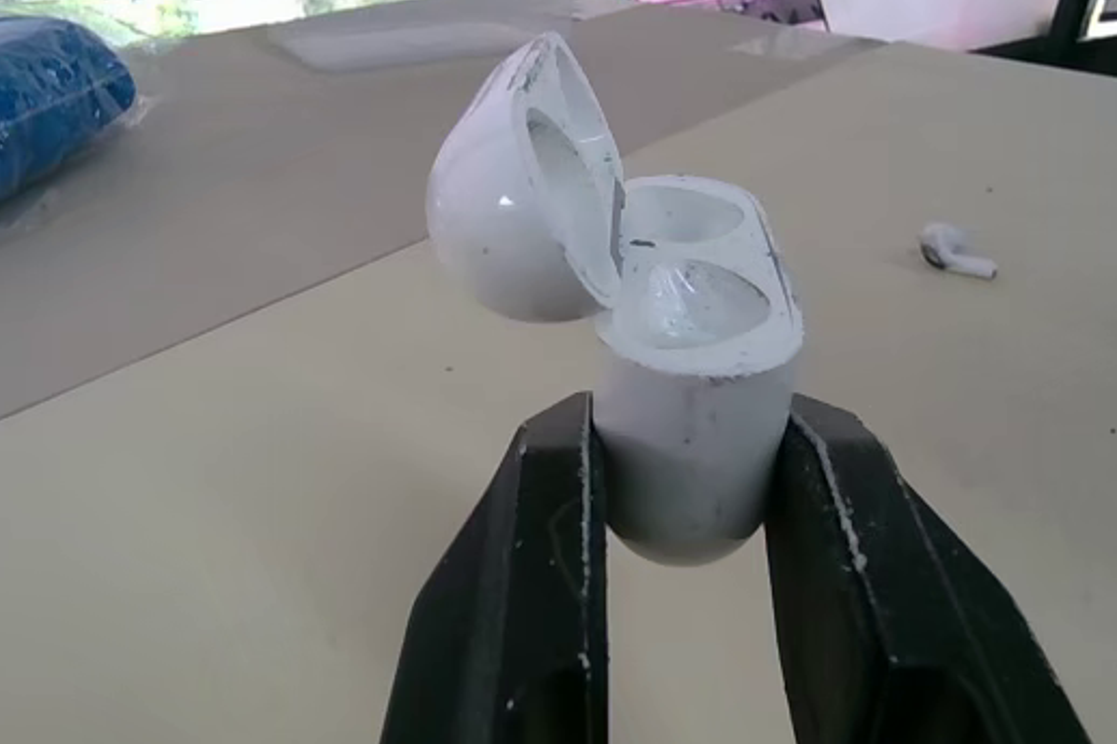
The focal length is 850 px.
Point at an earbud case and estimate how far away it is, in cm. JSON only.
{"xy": [553, 238], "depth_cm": 6.9}
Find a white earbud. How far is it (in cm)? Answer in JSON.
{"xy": [941, 238], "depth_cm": 31.3}
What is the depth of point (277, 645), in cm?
15.7
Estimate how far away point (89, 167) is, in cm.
35.8
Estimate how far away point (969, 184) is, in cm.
37.8
